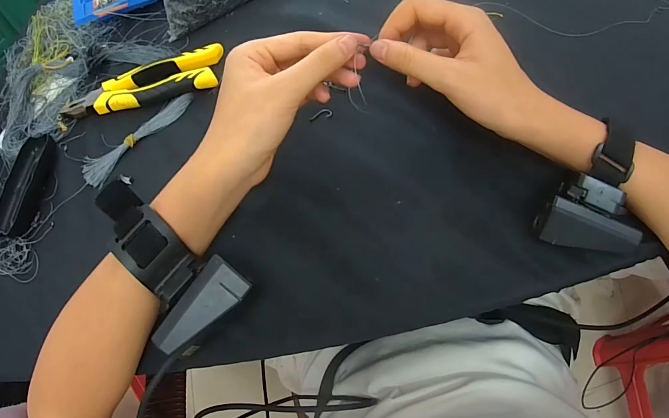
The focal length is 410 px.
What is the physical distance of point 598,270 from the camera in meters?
0.23

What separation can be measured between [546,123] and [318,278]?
0.557ft

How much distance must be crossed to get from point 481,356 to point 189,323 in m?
0.26

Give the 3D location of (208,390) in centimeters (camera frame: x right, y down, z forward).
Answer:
(-35.5, 50.2, 101.4)

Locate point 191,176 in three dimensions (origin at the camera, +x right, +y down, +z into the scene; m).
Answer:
(-0.082, -0.019, 0.224)

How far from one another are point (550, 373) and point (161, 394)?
0.36 meters

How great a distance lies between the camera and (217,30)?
0.38 meters

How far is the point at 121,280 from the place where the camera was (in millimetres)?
211

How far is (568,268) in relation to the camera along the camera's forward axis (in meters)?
0.23

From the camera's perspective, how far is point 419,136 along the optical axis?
287 millimetres

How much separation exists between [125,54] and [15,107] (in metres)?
0.16

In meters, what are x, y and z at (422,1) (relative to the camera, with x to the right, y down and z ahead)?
(0.054, -0.128, 0.223)

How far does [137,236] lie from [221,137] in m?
0.07

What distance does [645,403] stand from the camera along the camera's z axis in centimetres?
63.4

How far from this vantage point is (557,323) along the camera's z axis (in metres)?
0.37

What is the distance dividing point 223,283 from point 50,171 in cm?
26.8

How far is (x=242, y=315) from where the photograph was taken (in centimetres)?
24.9

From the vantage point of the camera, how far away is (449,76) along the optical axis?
21.9cm
